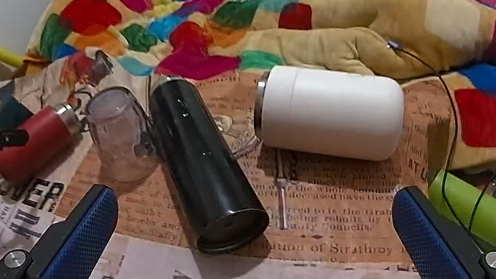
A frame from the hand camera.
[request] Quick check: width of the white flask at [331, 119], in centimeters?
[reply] 8.0 centimeters, roughly.
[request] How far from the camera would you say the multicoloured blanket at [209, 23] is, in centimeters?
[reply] The camera is 80.8 centimeters from the multicoloured blanket at [209, 23].
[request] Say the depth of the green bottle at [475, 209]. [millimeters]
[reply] Somewhere near 375 millimeters.
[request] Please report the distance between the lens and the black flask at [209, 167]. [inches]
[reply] Depth: 10.5 inches.
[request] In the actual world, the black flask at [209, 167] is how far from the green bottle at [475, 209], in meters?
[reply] About 0.389 meters, straight-line.
